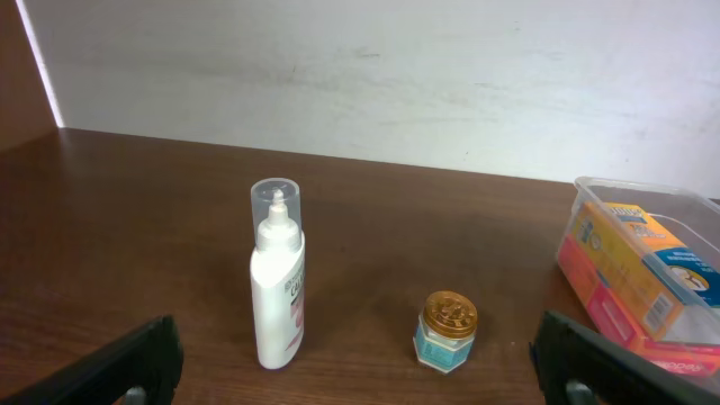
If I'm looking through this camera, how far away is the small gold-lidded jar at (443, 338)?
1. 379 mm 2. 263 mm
2
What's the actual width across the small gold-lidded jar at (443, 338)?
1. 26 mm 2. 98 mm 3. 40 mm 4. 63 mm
3
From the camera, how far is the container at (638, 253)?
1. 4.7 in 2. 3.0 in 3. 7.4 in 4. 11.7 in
4
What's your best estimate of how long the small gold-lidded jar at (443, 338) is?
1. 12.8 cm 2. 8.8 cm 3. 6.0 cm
3
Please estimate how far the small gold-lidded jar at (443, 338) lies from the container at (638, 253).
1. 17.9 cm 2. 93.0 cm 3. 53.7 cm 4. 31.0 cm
1
